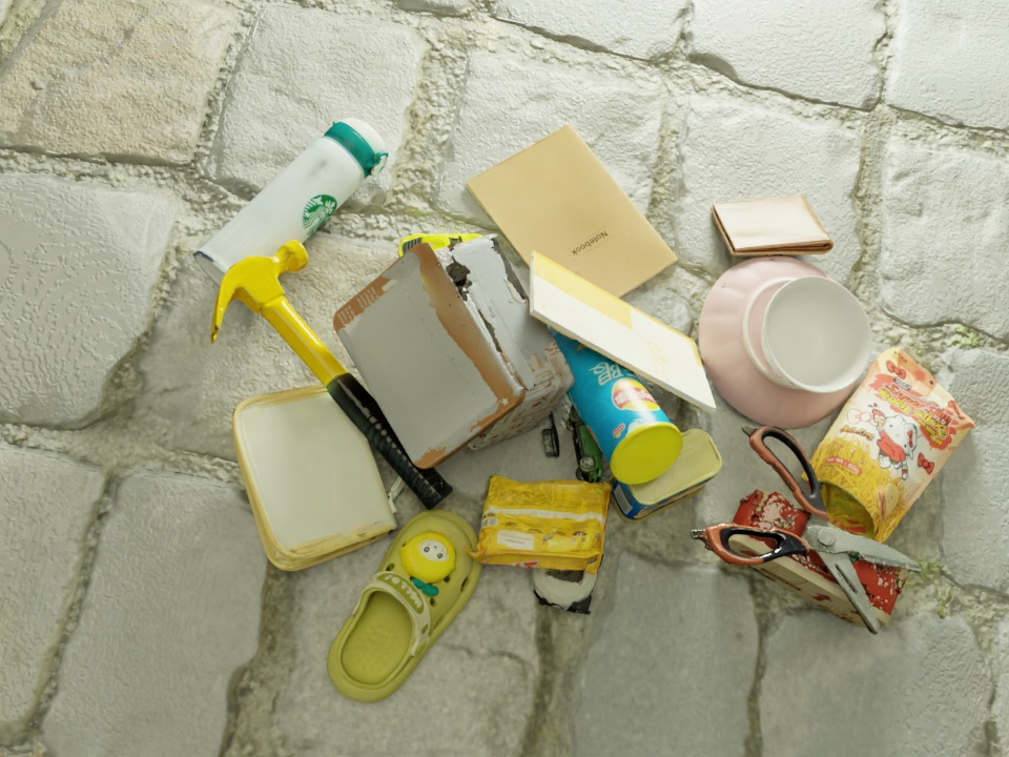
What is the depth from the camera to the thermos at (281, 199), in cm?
99.9
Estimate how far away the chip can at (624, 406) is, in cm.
93.2
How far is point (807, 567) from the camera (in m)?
0.909
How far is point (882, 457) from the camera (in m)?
0.984
